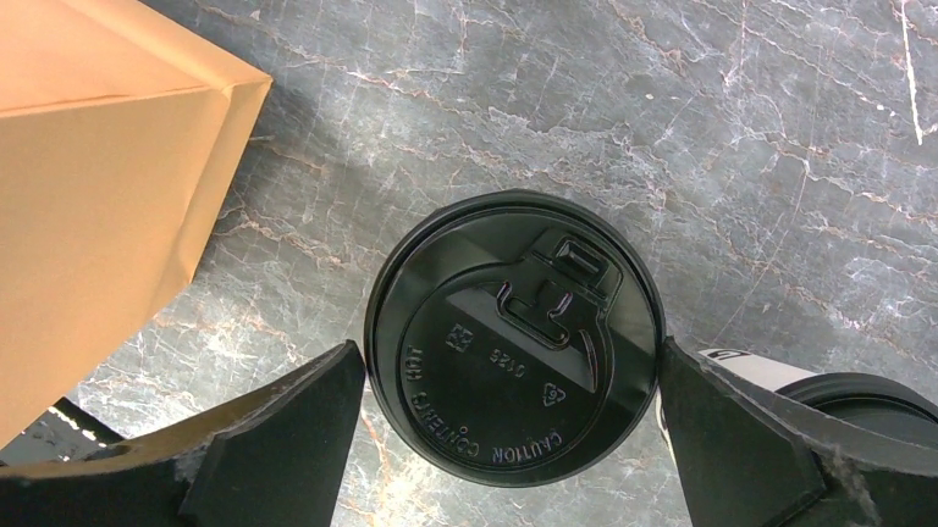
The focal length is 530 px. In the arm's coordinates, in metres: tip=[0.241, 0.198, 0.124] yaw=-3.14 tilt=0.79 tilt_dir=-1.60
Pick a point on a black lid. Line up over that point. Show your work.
Black lid: pixel (516, 332)
Spot straight below the gripper: (509, 353)
Error right in the image ≈ 0.002 m
Error up in the image ≈ 0.007 m
Image right, in the arm's axes = (cos(yaw), sin(yaw)) = (cos(-3.14), sin(-3.14)) = (-1.000, -0.002)
Image up, in the arm's axes = (-sin(yaw), cos(yaw)) = (0.002, -1.000)
Move = error right × image right + error up × image up = 0.002 × (-1.000, -0.002) + 0.007 × (0.002, -1.000) = (-0.002, -0.007) m
Goal = tip + move = (0.241, 0.198) + (-0.002, -0.007) = (0.239, 0.191) m
Distance to move = √((-0.002)² + (-0.007)²) = 0.007 m
Already lined up (within 0.02 m)? 0.007 < 0.02, so yes
